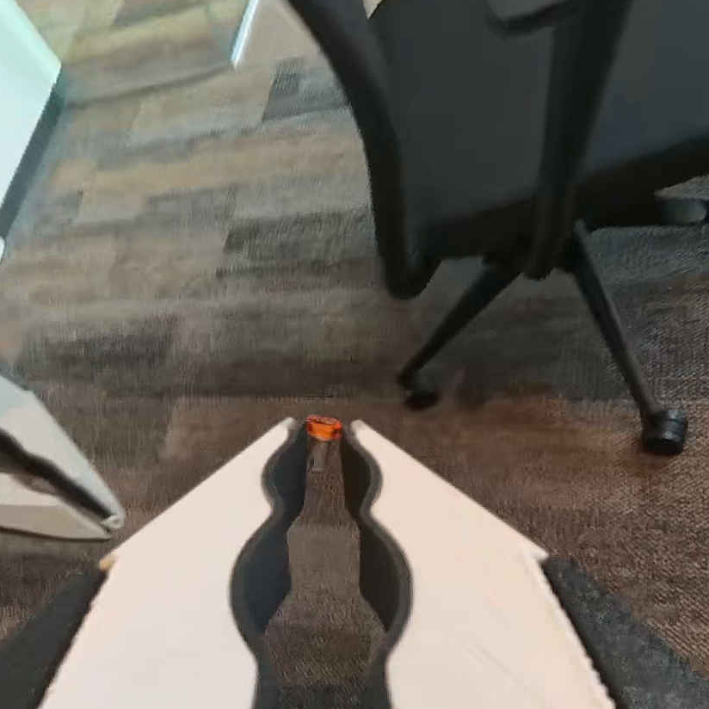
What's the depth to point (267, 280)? 1.53 metres
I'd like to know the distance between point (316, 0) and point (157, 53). 1.71 metres
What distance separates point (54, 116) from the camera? 2.13 metres
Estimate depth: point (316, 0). 0.62 metres
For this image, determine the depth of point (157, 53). 2.15 metres
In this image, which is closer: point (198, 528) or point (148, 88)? point (198, 528)
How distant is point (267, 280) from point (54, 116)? 1.03 metres
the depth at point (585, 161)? 0.77 metres
